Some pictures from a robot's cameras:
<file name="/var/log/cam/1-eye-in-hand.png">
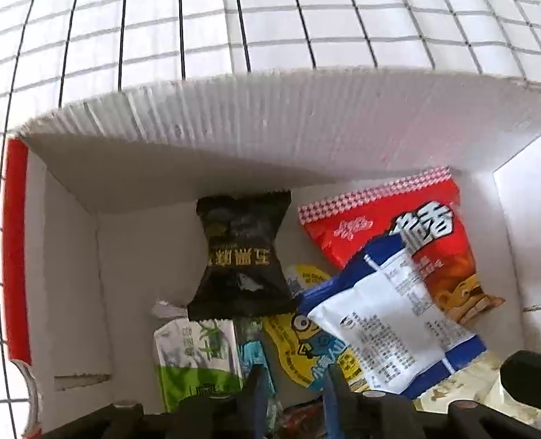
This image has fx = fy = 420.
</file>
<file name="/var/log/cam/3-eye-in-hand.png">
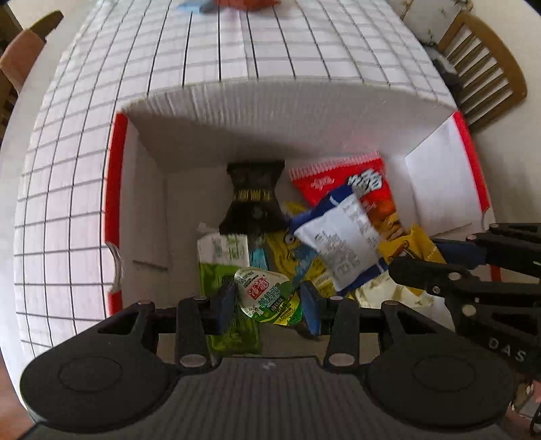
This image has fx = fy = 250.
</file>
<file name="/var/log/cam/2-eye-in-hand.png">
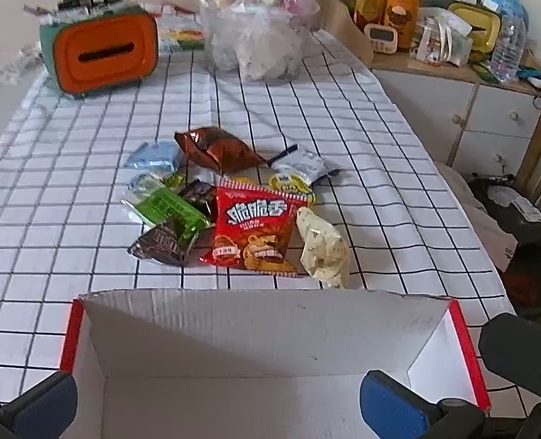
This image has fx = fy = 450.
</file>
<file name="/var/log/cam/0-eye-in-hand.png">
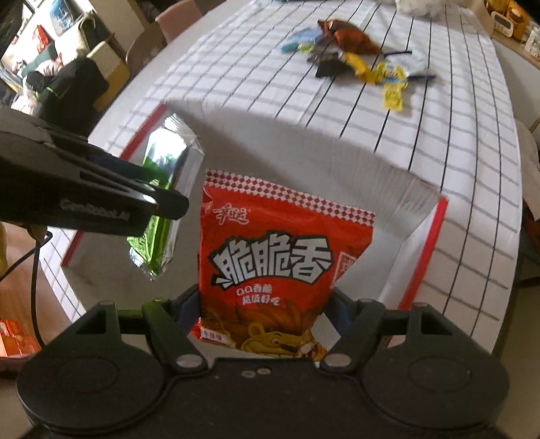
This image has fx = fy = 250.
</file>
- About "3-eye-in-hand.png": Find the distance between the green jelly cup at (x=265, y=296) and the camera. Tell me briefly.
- About 136 mm from the camera.
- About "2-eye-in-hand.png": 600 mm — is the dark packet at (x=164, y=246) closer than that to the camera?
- yes
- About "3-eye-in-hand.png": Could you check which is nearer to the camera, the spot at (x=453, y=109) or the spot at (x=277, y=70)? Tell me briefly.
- the spot at (x=453, y=109)
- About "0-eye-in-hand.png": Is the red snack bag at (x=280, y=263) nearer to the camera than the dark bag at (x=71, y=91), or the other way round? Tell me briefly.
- Going with the red snack bag.
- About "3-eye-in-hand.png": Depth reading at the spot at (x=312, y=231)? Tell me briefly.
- 203 mm from the camera.
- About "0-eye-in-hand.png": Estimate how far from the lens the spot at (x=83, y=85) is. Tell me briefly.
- 1169 mm or so.
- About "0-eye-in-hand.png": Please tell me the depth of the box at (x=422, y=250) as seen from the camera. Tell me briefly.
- Close to 137 mm.
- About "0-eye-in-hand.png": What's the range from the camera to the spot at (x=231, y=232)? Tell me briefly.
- About 113 mm from the camera.
